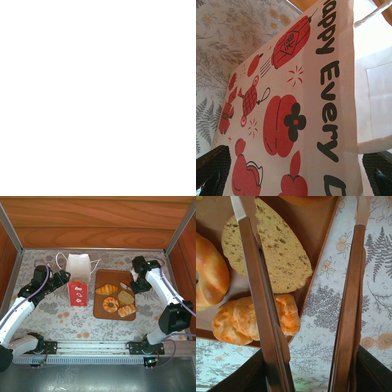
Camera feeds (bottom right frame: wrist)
The horizontal offset in the image from the tool tip to the doughnut @ <201, 273> is 12.8 centimetres to the left.
To reach the slice @ <279, 257>, the hand has to go left.
In the tool frame, the up-or-down offset from the tool line to the slice @ <279, 257> is 2.7 centimetres up.
The doughnut @ <201, 273> appears at a camera distance of 18.6 centimetres.
For the jaws to point directly at the doughnut @ <201, 273>, the camera frame direction is up.
Only counting the approach direction, the slice @ <279, 257> is forward of the fingertip plane by 11.7 centimetres.
